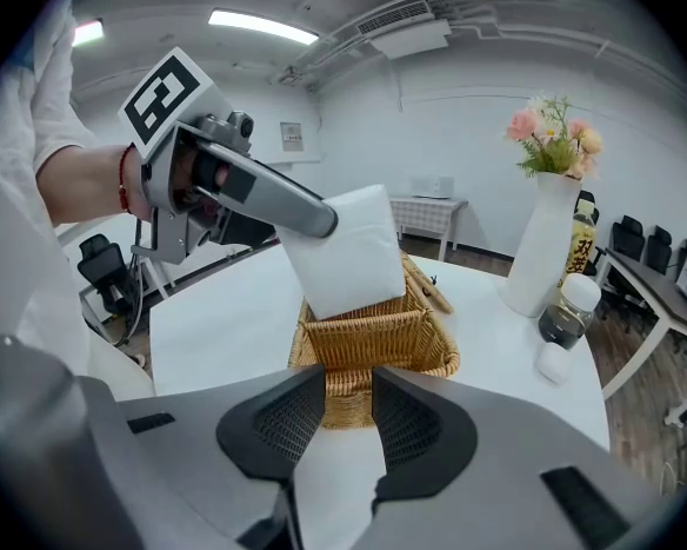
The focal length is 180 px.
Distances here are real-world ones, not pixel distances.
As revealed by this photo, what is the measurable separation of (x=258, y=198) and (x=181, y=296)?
0.512m

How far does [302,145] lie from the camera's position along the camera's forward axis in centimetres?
289.8

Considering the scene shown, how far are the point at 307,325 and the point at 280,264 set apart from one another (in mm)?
374

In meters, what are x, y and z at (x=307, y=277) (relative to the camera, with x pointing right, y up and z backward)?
(-0.028, -0.002, -0.138)

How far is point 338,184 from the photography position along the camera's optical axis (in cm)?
334.0

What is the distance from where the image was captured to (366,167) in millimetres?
2785

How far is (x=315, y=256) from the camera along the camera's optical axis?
131 millimetres

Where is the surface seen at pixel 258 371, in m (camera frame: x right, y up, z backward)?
(-0.114, -0.127, -0.206)

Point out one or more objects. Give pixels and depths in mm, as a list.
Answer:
- box [375, 336]: 156 mm

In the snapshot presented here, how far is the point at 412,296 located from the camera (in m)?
0.178

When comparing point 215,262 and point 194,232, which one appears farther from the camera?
point 215,262

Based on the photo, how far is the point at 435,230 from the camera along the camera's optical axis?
1566 mm

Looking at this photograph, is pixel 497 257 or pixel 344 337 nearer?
pixel 344 337

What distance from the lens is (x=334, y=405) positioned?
11.2 cm

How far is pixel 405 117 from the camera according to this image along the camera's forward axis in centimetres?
198.7

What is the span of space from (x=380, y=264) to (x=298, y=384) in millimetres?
99

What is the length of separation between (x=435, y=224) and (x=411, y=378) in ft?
5.800

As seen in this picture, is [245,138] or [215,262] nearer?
[245,138]
